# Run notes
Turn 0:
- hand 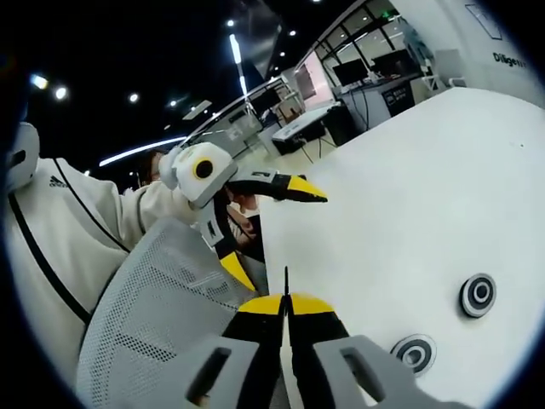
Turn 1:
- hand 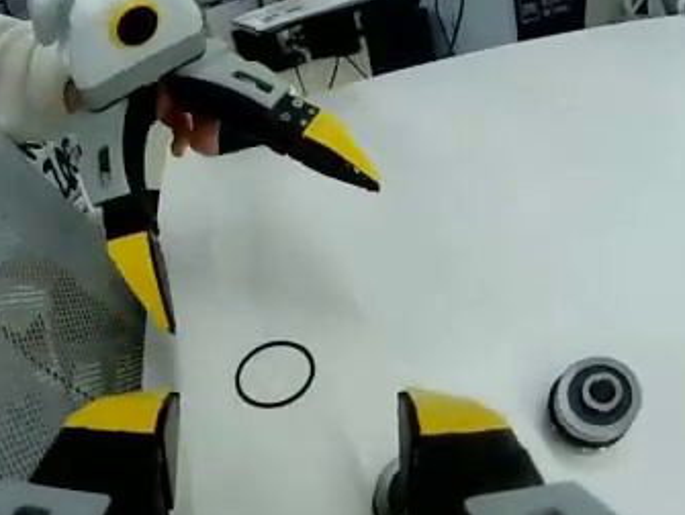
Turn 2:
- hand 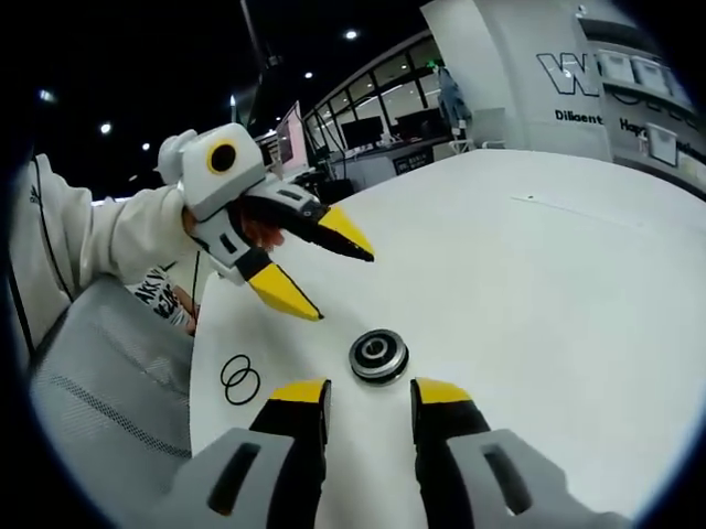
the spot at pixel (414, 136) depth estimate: 238 cm
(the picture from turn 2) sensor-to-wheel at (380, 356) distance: 15 cm
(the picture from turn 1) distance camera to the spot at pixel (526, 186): 31 cm
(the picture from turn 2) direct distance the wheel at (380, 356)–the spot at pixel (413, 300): 8 cm
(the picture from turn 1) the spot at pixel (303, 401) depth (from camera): 21 cm
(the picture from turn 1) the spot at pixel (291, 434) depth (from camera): 19 cm
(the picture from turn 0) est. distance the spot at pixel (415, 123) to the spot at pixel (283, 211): 47 cm
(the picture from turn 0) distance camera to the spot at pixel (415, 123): 38 cm
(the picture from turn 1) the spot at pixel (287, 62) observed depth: 358 cm
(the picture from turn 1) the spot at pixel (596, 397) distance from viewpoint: 15 cm
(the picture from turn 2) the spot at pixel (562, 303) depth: 14 cm
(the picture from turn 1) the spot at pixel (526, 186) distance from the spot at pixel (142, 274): 27 cm
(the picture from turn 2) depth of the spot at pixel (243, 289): 37 cm
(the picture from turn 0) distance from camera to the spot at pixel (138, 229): 26 cm
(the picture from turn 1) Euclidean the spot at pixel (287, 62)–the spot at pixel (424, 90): 349 cm
